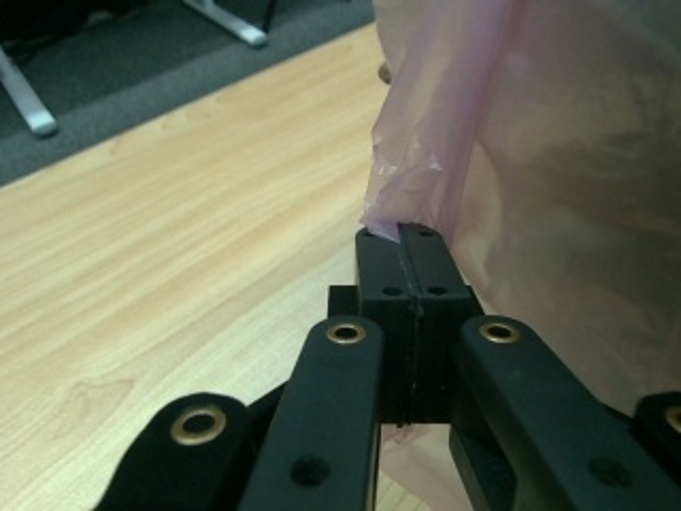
What's the straight distance from the spot at pixel (181,45) over to the spot at pixel (569,473) (centimeters)?
=> The direct distance between the spot at pixel (181,45) and the spot at pixel (569,473) works out to 190.0 cm.
what depth is the spot at pixel (569,473) at
Give it in centimeters.
=> The spot at pixel (569,473) is at a depth of 4.8 cm.
Is the spot at pixel (424,322) nearer the camera than the spot at pixel (275,124), or is it the reverse?
=> Of the spot at pixel (424,322) and the spot at pixel (275,124), the camera is closer to the spot at pixel (424,322).
How far away does the spot at pixel (124,269) sit from the point where this was shot (centimeters)?
=> The camera is separated from the spot at pixel (124,269) by 26.4 cm.
Is the spot at pixel (386,471) nearer the camera than the spot at pixel (181,45) is?
=> Yes.
